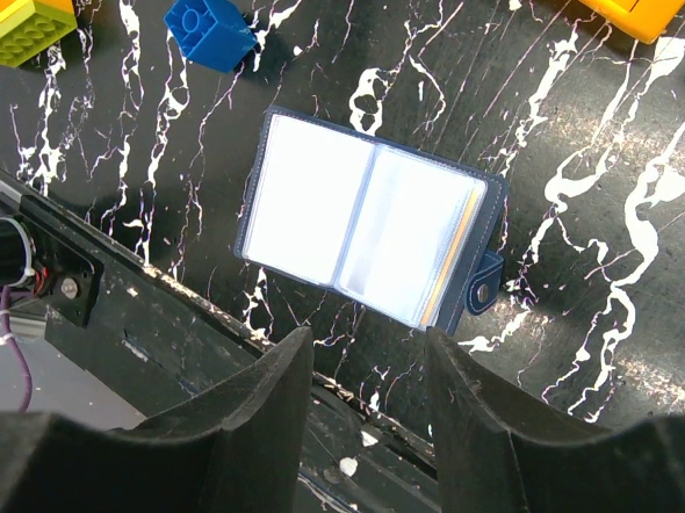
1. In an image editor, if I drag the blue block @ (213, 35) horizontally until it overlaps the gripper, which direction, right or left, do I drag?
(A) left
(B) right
B
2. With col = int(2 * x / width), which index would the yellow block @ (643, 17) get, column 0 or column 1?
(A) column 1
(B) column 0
A
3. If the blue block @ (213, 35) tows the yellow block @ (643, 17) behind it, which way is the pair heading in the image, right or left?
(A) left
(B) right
A
